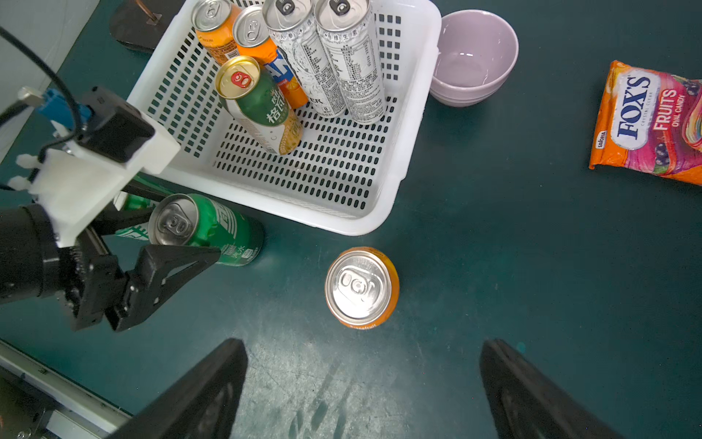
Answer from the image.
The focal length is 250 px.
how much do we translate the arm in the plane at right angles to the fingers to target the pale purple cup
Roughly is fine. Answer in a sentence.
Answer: Along its own axes, the gripper should go toward the pale purple cup by 16 cm right and 13 cm up.
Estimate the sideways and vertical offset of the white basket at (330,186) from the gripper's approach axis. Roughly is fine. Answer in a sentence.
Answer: The alignment correction needed for the white basket at (330,186) in gripper coordinates is 4 cm left and 4 cm down.
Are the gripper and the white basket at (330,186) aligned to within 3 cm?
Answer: no
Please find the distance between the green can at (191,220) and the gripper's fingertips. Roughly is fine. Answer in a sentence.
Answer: From the fingertips, the distance to the green can at (191,220) comes to 23 cm.
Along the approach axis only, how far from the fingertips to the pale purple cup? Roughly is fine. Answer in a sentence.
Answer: The along-axis distance from the fingertips to the pale purple cup works out to 34 cm.
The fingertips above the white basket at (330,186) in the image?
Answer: No.
